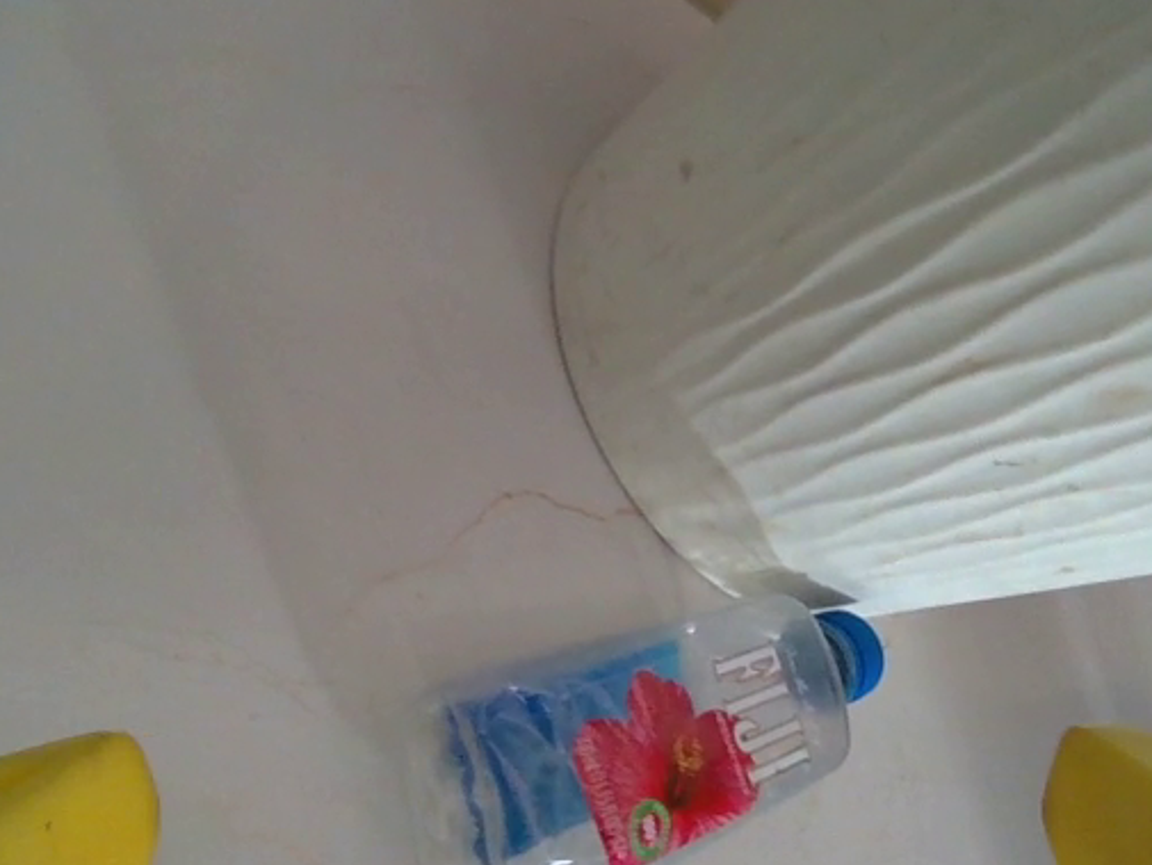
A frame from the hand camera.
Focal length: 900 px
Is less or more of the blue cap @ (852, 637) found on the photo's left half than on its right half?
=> Less.
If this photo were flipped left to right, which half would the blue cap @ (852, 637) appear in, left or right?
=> Left.
